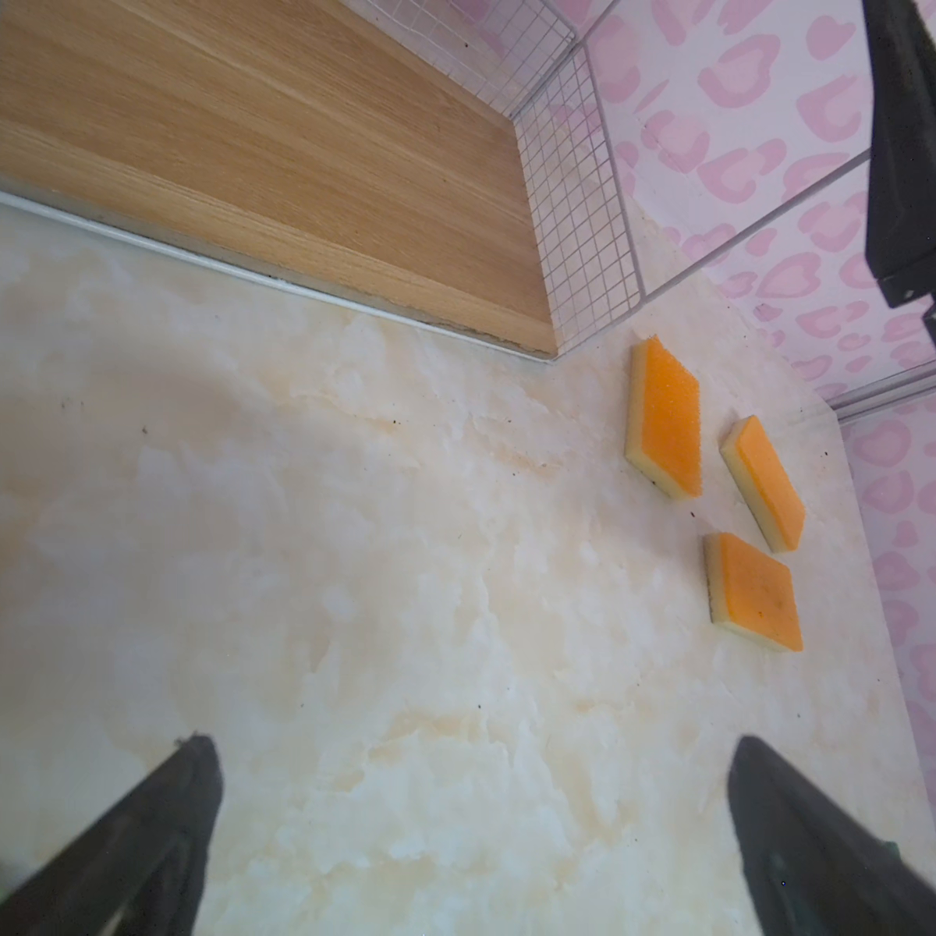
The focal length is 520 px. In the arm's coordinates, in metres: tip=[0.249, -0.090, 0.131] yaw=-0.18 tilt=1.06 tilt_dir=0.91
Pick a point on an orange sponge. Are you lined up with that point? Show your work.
Orange sponge: pixel (663, 440)
Where the gripper would land if lowered straight down: (234, 745)
Gap right in the picture ≈ 0.279 m
Gap up in the picture ≈ 0.187 m
Picture right, in the arm's axes = (cos(yaw), sin(yaw)) = (cos(-0.18), sin(-0.18)) = (0.984, -0.179)
Picture up, in the arm's axes = (-sin(yaw), cos(yaw)) = (0.179, 0.984)
Move = gap right * picture right + gap up * picture up = 0.279 * (0.984, -0.179) + 0.187 * (0.179, 0.984) = (0.308, 0.134) m
New position = tip + move = (0.249, -0.090) + (0.308, 0.134) = (0.557, 0.044) m
Length of the move = sqrt(0.308^2 + 0.134^2) = 0.336 m
Lined up (within 0.02 m)? 0.336 >= 0.02, so no
